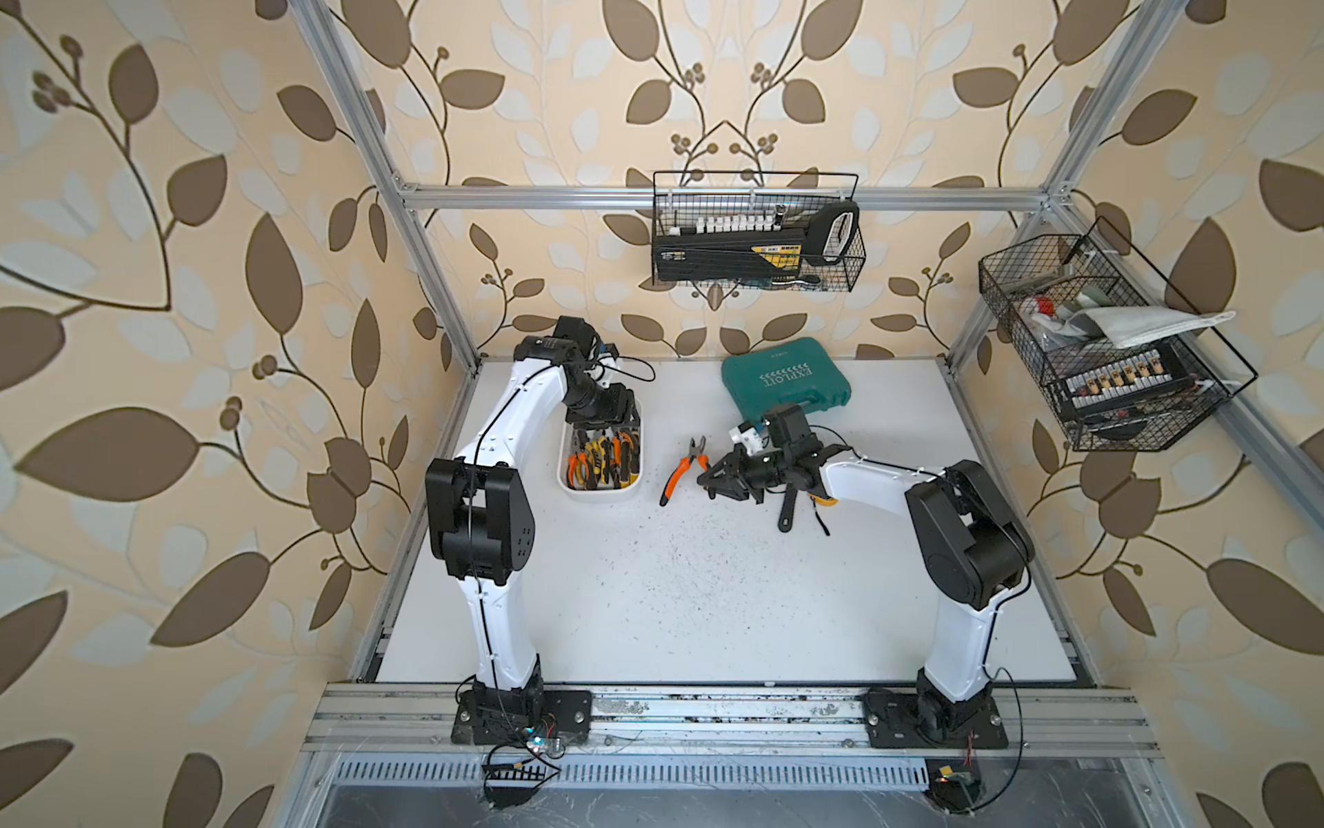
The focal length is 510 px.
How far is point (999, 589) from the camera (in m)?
0.548
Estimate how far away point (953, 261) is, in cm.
104.9
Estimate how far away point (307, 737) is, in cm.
74.7
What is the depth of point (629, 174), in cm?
91.9
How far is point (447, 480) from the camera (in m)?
0.514
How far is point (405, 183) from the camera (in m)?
0.921
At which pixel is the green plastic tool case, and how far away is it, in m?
(796, 376), 1.133 m
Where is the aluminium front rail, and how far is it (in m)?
(345, 719), 0.766 m
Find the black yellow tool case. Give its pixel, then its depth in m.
(681, 257), 0.846 m
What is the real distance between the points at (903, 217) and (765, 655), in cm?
84.2
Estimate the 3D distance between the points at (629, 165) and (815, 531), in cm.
75.1
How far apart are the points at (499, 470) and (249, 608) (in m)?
0.426
